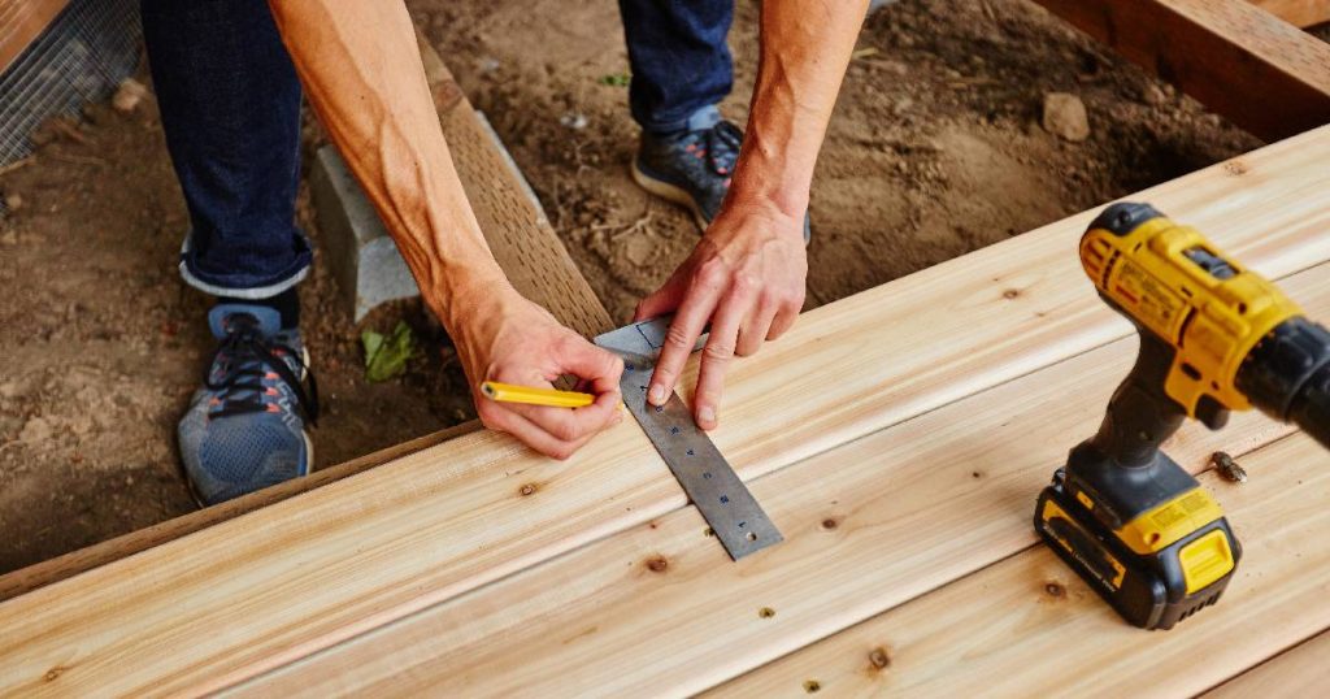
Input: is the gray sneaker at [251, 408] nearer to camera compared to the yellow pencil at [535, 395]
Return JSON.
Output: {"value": false}
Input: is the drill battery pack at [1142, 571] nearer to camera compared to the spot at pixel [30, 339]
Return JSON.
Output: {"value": true}
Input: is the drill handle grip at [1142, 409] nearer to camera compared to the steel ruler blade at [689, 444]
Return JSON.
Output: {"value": true}
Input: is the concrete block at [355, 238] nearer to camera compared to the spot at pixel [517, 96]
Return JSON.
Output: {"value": true}
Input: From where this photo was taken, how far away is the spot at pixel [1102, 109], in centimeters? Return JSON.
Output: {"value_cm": 187}
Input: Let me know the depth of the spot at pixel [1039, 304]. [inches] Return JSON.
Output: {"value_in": 44}
